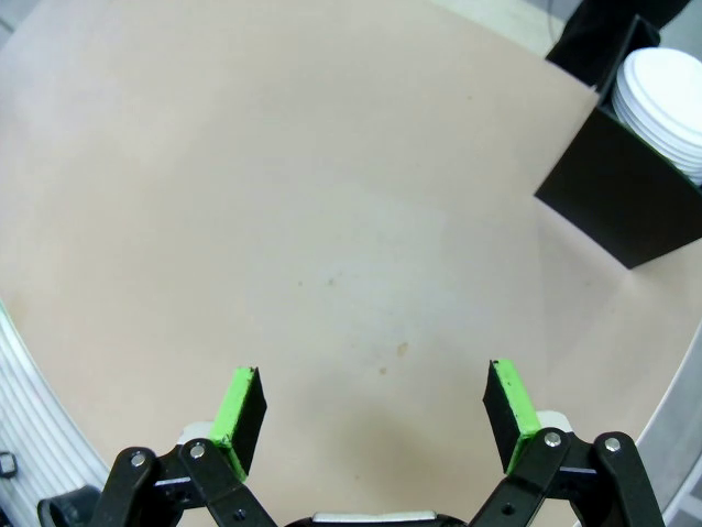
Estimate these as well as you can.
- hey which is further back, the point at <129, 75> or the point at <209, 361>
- The point at <129, 75>.
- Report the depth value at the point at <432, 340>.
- 30.2 cm.
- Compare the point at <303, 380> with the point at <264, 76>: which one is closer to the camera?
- The point at <303, 380>.
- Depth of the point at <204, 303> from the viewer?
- 33.6 cm.
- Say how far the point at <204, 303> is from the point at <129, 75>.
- 32.4 cm.
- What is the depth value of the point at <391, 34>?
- 36.6 cm.
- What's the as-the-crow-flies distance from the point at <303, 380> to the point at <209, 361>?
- 8.6 cm.
